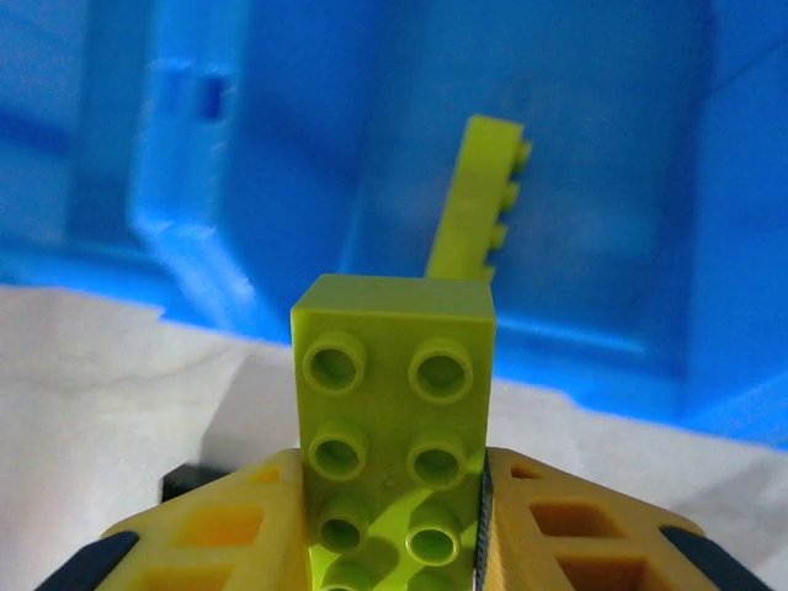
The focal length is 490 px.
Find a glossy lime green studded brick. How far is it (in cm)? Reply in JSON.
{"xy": [392, 351], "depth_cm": 7.6}
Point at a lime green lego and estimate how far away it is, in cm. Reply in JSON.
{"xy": [494, 153], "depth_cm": 17.5}
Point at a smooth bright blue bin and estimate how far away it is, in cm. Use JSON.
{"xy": [206, 154], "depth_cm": 11.2}
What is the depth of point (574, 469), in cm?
20.7
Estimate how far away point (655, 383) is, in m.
0.15
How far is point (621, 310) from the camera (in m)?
0.20
